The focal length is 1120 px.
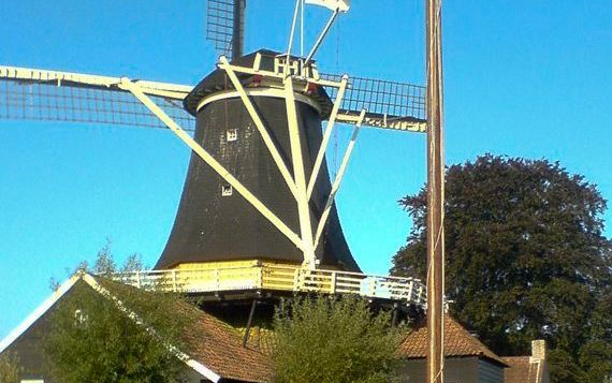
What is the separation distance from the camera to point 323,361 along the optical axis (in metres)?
29.7

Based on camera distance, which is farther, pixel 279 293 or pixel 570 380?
pixel 570 380

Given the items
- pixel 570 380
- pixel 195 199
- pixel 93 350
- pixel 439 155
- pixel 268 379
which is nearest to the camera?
pixel 439 155

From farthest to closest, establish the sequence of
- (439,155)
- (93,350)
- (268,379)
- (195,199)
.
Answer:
(195,199)
(268,379)
(93,350)
(439,155)

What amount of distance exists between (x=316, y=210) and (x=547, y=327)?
17756 millimetres

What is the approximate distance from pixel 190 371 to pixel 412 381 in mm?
11088

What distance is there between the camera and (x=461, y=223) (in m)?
54.7

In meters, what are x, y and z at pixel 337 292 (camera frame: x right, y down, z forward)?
(1.01, 3.21, 35.72)

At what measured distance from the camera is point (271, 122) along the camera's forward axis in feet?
131

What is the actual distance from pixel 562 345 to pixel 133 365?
30.3 metres

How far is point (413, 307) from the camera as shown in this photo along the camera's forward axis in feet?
127

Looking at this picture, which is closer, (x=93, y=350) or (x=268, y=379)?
(x=93, y=350)

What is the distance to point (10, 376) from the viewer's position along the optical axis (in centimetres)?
3255

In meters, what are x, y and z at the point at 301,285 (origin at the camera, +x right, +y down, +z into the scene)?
(-0.15, 2.98, 35.50)

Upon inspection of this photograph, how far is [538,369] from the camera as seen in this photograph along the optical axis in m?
49.1

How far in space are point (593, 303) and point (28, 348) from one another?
92.4ft

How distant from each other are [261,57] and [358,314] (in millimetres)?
12435

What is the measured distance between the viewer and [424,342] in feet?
129

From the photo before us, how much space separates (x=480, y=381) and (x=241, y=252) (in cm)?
976

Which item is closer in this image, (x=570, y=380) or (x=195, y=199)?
(x=195, y=199)

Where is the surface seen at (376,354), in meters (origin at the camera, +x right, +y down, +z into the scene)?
(1.92, 4.45, 30.59)

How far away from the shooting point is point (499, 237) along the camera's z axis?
52.4 m

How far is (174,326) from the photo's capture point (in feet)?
90.0
